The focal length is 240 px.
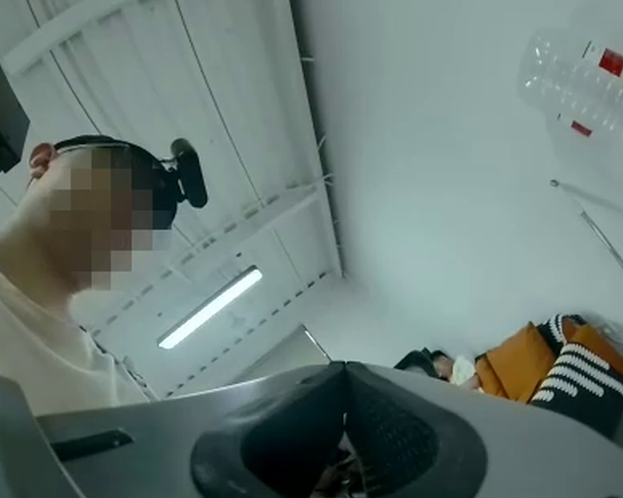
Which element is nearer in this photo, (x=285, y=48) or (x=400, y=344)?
(x=285, y=48)

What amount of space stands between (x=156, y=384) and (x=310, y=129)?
3.872 metres

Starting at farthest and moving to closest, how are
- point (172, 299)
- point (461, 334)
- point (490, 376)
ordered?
point (172, 299), point (461, 334), point (490, 376)

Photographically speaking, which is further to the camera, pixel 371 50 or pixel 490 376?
pixel 490 376

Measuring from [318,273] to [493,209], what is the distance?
3016 mm

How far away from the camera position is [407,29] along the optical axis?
0.803m

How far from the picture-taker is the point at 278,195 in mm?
2360

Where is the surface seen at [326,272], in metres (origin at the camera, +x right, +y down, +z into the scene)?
(0.247, 0.386, 3.971)

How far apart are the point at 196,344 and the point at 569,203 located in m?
3.813

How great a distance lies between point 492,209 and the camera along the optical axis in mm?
1011

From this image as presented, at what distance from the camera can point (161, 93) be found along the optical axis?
125.5cm

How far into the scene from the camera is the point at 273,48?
1425 mm

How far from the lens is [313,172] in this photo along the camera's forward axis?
2167mm

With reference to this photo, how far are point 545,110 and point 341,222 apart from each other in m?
2.436

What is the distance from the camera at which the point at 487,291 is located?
1.351 metres

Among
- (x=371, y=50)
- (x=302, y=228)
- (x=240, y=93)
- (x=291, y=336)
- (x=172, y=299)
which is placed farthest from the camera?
(x=291, y=336)

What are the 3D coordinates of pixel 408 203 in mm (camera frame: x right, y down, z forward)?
(673, -322, 1585)

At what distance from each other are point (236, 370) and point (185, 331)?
1.745 metres

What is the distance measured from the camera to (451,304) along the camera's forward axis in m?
1.821

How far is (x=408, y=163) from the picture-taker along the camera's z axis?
1.348 m

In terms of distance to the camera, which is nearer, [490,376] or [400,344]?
[490,376]

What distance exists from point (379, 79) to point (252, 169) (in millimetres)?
1263

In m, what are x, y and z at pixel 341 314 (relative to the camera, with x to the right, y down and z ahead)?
(0.440, 0.992, 3.593)
